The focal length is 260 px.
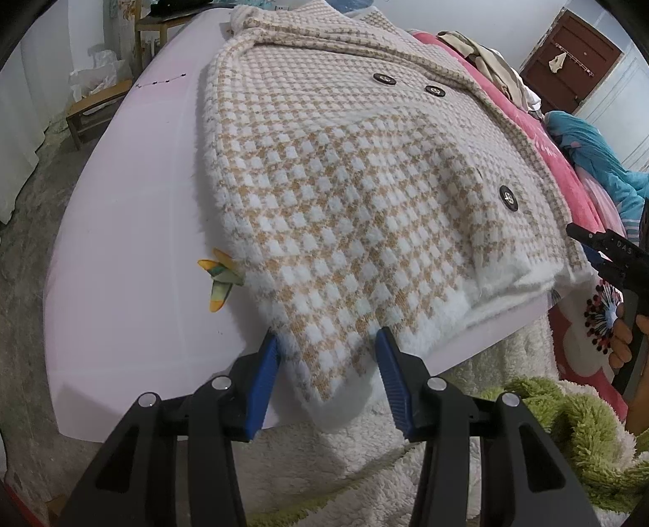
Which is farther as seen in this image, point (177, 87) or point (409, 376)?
point (177, 87)

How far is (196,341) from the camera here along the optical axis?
101 millimetres

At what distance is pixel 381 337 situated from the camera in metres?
0.103

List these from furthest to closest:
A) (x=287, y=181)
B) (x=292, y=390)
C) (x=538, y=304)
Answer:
(x=538, y=304) > (x=287, y=181) > (x=292, y=390)

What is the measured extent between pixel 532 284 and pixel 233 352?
21.2cm

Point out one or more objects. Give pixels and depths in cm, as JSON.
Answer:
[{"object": "beige-and-white houndstooth coat", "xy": [346, 180], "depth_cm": 13.9}, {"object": "pale pink board", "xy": [124, 225], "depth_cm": 10.8}, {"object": "small yellow-green sticker", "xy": [219, 276], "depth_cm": 11.5}]

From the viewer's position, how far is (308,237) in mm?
125

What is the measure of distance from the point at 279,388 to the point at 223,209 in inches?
3.47

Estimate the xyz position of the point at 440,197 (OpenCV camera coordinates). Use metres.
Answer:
(0.080, -0.047, 0.162)

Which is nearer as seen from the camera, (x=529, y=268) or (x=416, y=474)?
(x=416, y=474)

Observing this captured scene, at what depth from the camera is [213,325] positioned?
0.350 feet

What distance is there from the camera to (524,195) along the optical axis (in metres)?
0.207

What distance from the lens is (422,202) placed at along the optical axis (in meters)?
0.157

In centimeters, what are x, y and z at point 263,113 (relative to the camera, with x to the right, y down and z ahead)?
(-4.1, -10.1, 14.9)

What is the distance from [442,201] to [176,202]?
0.167 metres

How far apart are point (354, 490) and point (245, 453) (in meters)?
0.054

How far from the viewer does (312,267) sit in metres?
0.118

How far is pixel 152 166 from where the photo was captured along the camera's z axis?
123 mm
